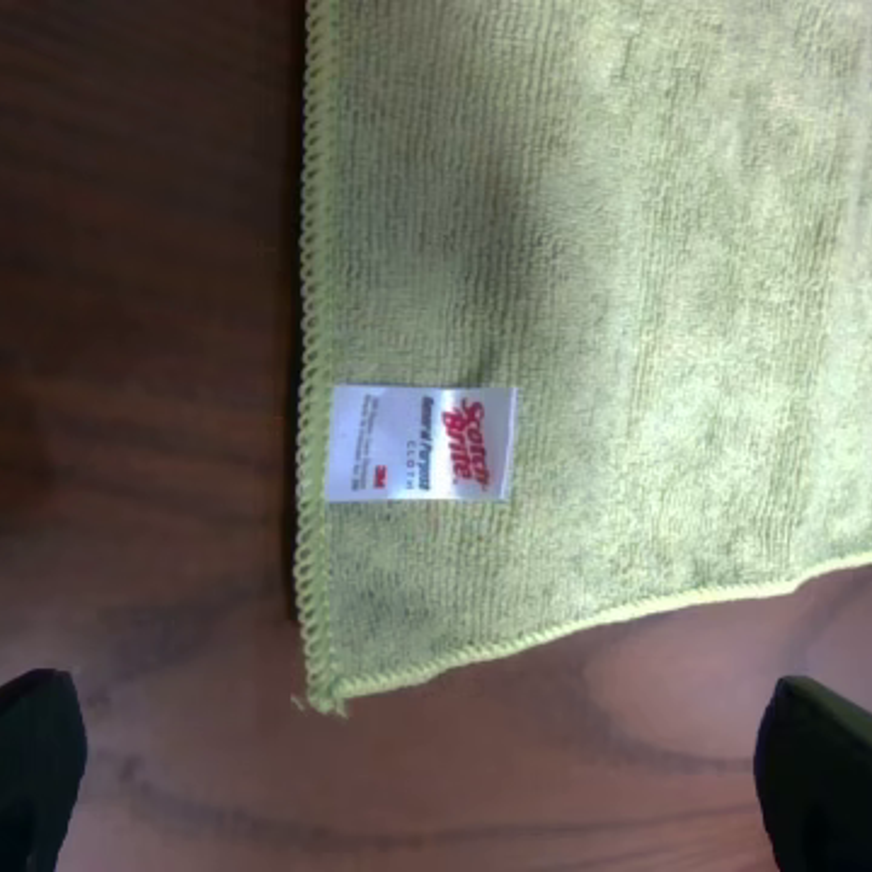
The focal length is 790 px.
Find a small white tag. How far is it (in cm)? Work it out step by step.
Location: (420, 437)
Endpoints: (420, 388), (420, 497)
Span in the image = 497 − 388 = 109 px
True span ≈ 2.0 cm
Distance from the camera = focal length × true span / span in the image = 790 × 2.0 / 109 = 14.5 cm
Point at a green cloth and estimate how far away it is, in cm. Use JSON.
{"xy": [732, 219], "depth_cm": 17.9}
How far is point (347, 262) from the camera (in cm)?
13.3
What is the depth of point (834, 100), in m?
0.188
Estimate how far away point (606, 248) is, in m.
0.161
